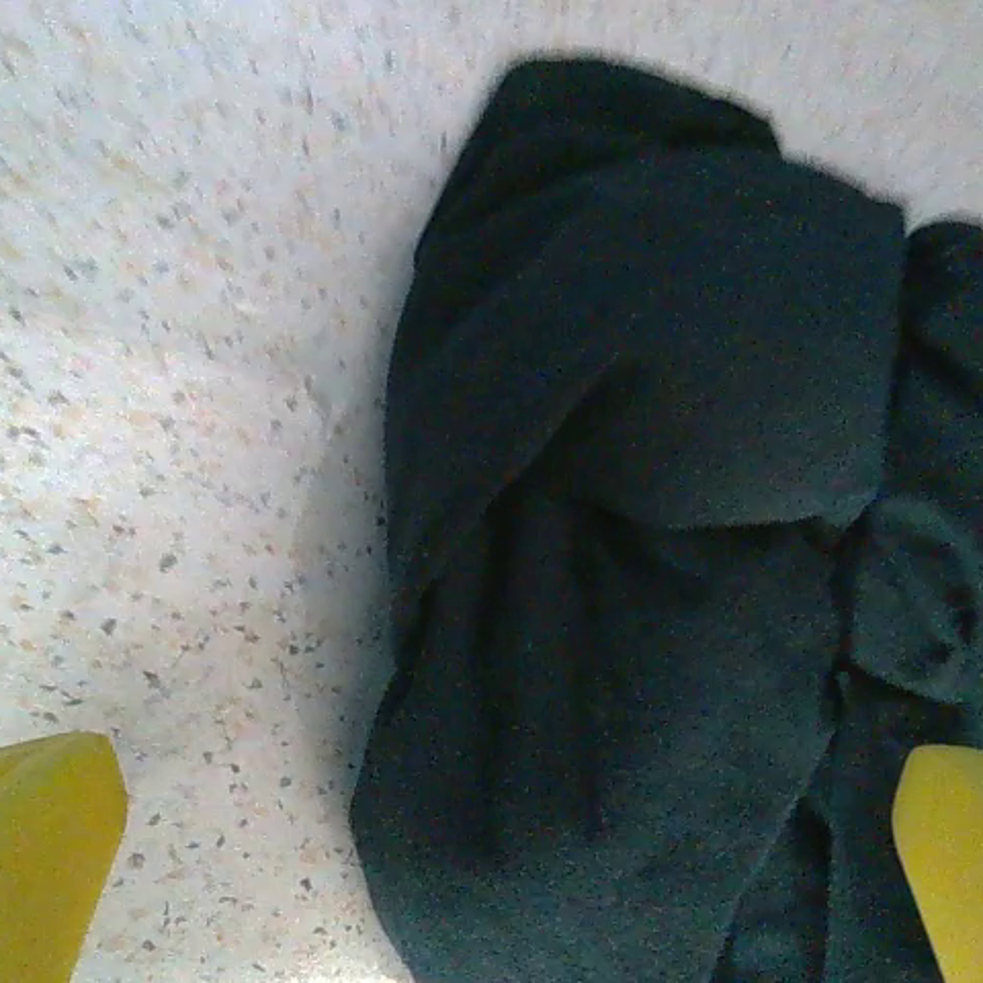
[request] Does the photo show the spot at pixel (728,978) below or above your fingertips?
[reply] below
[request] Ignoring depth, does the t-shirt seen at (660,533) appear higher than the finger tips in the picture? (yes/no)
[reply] yes
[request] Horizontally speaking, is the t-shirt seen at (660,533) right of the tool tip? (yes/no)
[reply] yes
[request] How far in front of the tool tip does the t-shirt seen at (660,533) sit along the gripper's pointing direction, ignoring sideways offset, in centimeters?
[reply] 9.3 cm
